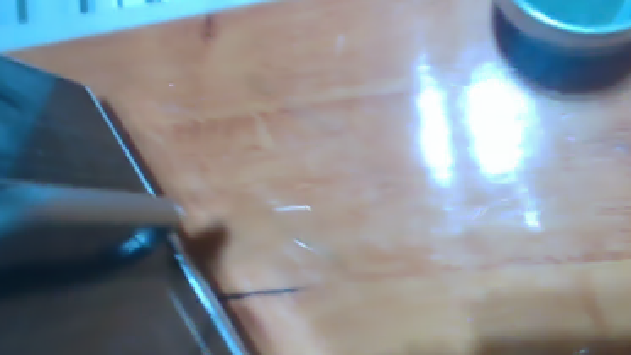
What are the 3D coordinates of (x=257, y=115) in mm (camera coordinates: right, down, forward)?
(-33, -36, 442)

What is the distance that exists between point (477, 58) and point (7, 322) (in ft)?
0.910

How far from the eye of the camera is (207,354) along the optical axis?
385 millimetres

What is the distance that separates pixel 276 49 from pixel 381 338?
6.82 inches

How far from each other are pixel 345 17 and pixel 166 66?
0.110 m

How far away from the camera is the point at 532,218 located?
0.407 m

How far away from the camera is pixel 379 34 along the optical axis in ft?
1.408

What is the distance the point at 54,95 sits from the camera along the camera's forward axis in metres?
0.388

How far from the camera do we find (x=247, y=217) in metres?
0.440

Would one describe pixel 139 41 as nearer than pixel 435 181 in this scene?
No

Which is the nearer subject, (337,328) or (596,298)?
(596,298)

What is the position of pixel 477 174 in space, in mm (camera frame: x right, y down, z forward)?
(85, -1, 414)

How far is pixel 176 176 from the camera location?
0.450 m

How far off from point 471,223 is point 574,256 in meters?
0.053

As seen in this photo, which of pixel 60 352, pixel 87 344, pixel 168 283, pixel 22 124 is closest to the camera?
pixel 60 352

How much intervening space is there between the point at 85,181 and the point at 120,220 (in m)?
0.066

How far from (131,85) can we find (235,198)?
9.7 centimetres

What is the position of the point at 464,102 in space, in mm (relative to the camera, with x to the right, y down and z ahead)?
(79, -40, 418)

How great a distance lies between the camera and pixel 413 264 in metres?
0.419

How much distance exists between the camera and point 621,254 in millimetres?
398

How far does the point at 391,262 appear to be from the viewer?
0.421 meters

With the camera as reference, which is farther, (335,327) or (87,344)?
(335,327)

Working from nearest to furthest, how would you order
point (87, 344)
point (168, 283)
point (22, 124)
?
1. point (87, 344)
2. point (22, 124)
3. point (168, 283)
